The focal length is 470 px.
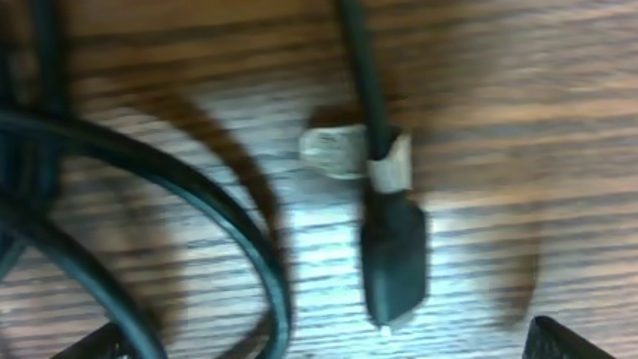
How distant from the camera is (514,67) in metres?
0.070

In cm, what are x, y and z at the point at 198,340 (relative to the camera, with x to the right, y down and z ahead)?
(-2.5, 3.4, 10.2)

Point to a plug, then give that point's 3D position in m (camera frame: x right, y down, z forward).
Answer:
(392, 256), at (0.013, 0.013, 0.082)

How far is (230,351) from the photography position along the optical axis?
0.103m

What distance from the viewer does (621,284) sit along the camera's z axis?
0.095 m

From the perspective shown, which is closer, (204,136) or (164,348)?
(204,136)

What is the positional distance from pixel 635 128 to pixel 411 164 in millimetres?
38

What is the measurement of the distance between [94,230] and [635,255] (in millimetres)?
104

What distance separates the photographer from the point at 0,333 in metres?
0.099

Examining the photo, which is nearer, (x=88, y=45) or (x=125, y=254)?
(x=88, y=45)

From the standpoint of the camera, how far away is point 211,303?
0.096 meters

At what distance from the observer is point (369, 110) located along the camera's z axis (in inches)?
2.83

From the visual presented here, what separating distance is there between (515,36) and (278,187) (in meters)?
0.045

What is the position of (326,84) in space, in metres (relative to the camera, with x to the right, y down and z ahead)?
(0.001, -0.015, 0.072)

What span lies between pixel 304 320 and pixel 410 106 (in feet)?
0.168

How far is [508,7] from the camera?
65 millimetres

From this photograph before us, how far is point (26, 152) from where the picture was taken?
0.248ft
